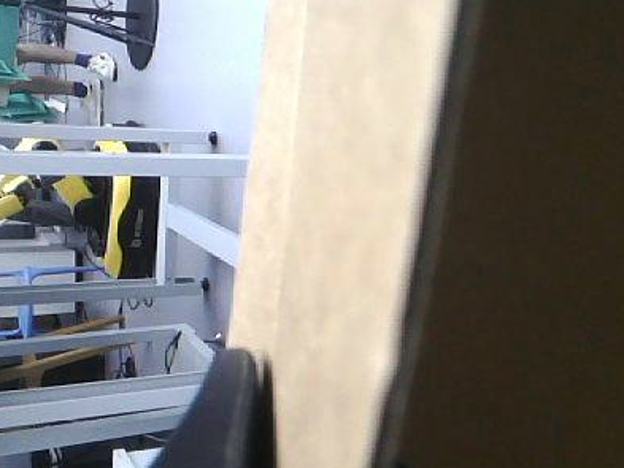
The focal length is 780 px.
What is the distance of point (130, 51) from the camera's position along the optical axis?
10.693ft

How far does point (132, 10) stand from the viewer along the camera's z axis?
10.643 feet

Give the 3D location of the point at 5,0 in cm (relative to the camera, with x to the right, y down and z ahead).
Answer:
(-129.6, -99.0, 323.7)

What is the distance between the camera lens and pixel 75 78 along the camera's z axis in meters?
3.817

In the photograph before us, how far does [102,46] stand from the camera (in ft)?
11.998

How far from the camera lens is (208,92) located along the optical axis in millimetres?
2585

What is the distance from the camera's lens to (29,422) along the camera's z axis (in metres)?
1.778

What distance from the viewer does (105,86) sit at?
3656 mm

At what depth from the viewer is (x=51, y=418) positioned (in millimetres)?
1808

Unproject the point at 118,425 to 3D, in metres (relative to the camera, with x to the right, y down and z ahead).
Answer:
(-0.486, 0.482, 1.976)

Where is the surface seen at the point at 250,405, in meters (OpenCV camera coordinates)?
(-0.008, 0.021, 0.098)

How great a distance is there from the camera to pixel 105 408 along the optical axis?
1.891m
